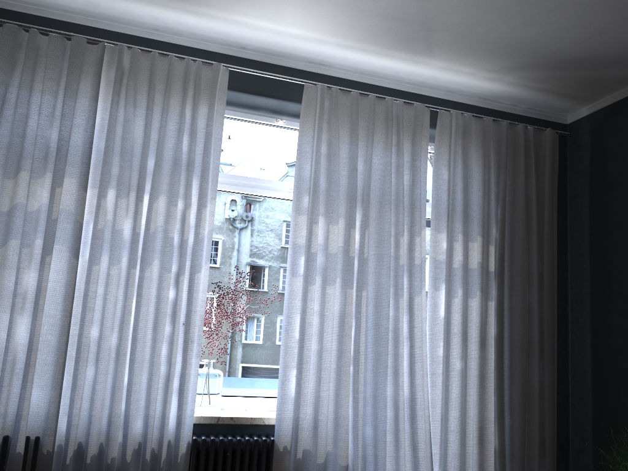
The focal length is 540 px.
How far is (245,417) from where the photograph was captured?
2.99m

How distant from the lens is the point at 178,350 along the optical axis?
9.30 ft

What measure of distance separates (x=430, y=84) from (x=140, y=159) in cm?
195

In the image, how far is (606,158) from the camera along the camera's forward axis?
3606 millimetres

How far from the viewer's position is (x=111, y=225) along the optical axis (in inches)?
110

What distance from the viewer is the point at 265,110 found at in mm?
3535

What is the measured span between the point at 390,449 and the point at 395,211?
4.49 feet

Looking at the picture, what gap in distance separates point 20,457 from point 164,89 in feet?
6.45

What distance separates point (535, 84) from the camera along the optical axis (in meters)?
3.54

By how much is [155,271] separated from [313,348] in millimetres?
955

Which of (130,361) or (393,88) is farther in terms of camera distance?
(393,88)

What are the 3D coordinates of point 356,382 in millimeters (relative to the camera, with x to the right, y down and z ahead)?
(237, 772, 3023)

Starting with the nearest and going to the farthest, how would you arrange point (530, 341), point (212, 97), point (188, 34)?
point (212, 97) < point (188, 34) < point (530, 341)

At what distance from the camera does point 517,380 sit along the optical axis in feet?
11.0

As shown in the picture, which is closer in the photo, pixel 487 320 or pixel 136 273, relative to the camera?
pixel 136 273

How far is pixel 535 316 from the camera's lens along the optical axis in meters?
3.43

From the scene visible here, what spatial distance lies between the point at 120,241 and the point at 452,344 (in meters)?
1.97

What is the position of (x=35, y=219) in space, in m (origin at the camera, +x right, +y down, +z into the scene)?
(-1.39, -0.12, 2.72)

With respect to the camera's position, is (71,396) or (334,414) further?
(334,414)

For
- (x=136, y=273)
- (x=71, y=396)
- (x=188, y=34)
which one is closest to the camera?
(x=71, y=396)

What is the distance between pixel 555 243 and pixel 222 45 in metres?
2.49

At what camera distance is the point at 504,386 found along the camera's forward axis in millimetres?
3304

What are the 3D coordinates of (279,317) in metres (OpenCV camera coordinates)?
(-0.22, 0.46, 3.39)
